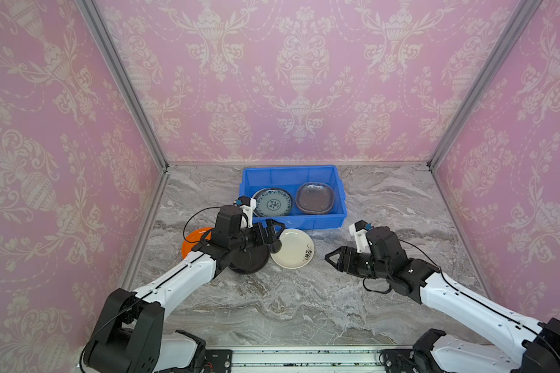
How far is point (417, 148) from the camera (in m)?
1.215
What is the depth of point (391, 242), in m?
0.629
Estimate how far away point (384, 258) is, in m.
0.647
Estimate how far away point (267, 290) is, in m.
0.887
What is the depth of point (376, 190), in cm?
114.9
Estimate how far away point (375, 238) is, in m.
0.641
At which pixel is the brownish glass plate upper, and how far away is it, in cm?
(314, 197), 110.0 cm
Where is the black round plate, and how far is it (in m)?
(249, 258), 0.770 m
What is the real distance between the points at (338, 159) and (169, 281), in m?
0.929
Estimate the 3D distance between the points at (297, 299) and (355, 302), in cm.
17.9
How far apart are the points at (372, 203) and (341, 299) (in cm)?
40.9
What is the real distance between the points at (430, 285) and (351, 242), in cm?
44.1
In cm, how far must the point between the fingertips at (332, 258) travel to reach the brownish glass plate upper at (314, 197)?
32.8
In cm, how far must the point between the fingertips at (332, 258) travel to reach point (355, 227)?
11.9
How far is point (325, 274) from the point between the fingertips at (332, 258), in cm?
12.1
